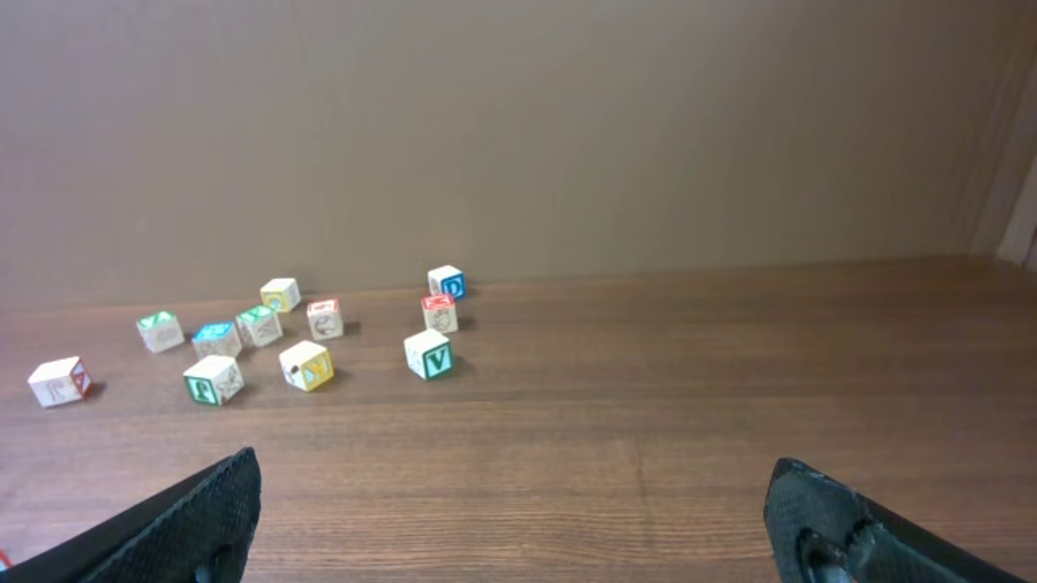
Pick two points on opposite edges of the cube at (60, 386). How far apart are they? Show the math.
Real size ≈ 3.6 cm
Edges: (55, 362), (64, 401)
Apparent size = √((64 − 55)² + (401 − 362)²) = 40 px
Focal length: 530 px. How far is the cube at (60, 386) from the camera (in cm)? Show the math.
Distance from the camera = focal length × real size / apparent size = 530 × 3.6 / 40 = 47.7 cm
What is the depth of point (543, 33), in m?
0.509
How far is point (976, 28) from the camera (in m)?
0.499
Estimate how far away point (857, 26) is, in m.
0.501
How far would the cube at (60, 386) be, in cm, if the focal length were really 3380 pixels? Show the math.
Distance from the camera = focal length × real size / apparent size = 3380 × 3.6 / 40 = 304.2 cm
